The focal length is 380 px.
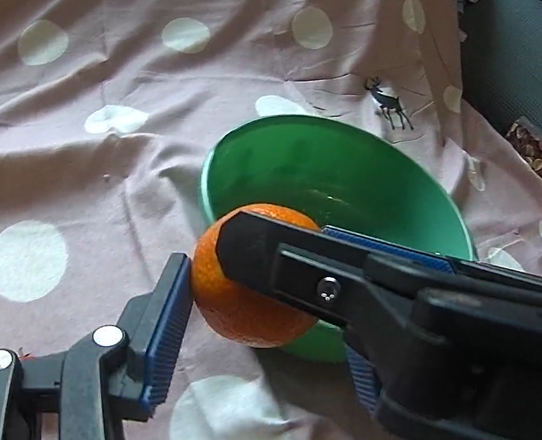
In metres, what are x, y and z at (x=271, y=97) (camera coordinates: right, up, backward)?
(0.001, 0.156, -0.470)

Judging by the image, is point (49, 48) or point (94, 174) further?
point (49, 48)

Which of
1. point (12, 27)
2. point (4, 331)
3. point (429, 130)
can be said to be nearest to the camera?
point (4, 331)

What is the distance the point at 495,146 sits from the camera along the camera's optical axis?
0.58m

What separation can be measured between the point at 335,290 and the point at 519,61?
30.81 inches

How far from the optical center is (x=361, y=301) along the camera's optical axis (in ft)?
0.22

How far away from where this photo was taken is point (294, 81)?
1.681 ft

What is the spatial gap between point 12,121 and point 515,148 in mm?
731

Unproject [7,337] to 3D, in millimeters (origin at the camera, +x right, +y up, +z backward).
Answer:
(-169, -83, -197)

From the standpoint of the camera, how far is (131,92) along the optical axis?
15.60 inches

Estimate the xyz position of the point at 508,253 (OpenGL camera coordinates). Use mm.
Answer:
(298, -52, -415)

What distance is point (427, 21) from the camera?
56.4 cm

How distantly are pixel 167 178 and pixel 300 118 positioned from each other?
0.12 m

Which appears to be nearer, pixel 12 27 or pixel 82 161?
pixel 82 161

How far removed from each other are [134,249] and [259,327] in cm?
17.1

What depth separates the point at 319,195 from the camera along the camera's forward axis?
0.36 meters

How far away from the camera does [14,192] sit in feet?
0.84

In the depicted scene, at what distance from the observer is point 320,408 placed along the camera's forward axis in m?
0.23

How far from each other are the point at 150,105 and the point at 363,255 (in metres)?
0.37

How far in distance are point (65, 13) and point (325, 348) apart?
482mm

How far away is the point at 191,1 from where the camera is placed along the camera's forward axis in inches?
18.95

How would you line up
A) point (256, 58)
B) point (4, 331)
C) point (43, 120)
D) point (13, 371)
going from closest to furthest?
point (13, 371), point (4, 331), point (43, 120), point (256, 58)

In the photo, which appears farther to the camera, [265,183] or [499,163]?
[499,163]
